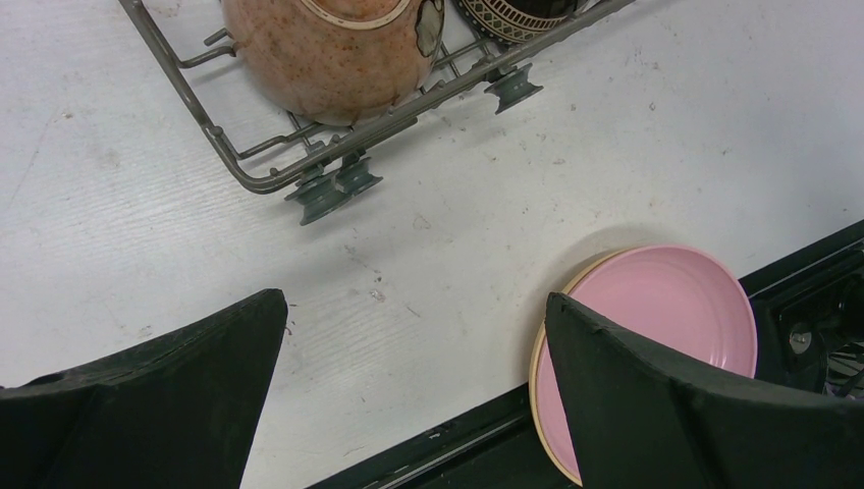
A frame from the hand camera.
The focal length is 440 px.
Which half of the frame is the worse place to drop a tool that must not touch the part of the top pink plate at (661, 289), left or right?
right
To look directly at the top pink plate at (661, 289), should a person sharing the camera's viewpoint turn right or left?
right
